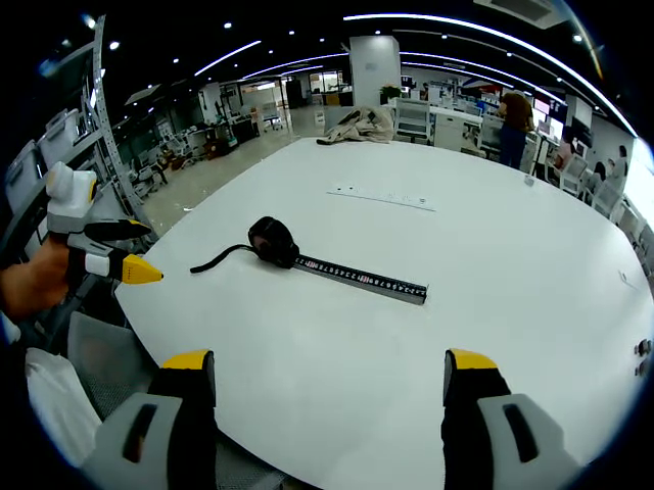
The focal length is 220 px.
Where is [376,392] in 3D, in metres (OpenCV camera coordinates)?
(0.057, 0.175, 0.225)

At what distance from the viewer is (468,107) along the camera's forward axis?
3.462 meters

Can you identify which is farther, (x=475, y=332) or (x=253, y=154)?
(x=253, y=154)

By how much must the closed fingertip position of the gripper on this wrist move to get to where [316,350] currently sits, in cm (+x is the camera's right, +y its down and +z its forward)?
(-2.5, 7.4, 15.1)

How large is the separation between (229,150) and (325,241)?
4.673 meters

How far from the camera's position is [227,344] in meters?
0.288

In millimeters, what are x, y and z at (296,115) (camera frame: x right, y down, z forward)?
(-948, -3778, 5079)

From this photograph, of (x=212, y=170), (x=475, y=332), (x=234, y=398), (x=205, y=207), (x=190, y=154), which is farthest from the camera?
(x=190, y=154)

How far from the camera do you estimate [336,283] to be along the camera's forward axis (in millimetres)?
358

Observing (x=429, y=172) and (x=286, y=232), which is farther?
(x=429, y=172)

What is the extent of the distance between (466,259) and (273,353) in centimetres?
37.9

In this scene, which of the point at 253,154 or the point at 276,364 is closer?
the point at 276,364

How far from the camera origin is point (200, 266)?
0.407 metres

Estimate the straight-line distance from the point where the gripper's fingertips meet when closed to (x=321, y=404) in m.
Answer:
0.160

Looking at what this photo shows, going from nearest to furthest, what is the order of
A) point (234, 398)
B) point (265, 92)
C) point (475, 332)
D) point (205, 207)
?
point (234, 398), point (475, 332), point (205, 207), point (265, 92)

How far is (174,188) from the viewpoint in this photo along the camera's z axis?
3054 mm

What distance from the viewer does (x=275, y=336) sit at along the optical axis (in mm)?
296

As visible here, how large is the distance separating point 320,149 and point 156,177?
4.599 metres

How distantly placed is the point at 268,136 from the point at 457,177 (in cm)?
495.1

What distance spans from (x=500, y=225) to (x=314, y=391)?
553mm

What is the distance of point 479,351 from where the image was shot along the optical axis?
236 millimetres

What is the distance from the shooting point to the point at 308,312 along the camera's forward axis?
12.69 inches

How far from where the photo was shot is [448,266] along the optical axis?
0.357 metres

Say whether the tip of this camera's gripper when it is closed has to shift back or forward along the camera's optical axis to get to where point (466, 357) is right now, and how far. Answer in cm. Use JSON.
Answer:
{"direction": "back", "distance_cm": 3.9}

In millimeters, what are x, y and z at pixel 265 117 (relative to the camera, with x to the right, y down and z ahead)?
(-1786, -3643, 4847)

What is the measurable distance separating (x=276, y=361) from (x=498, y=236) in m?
0.526

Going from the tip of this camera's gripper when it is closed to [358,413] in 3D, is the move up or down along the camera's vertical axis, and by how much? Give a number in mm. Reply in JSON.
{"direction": "down", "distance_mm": 134}
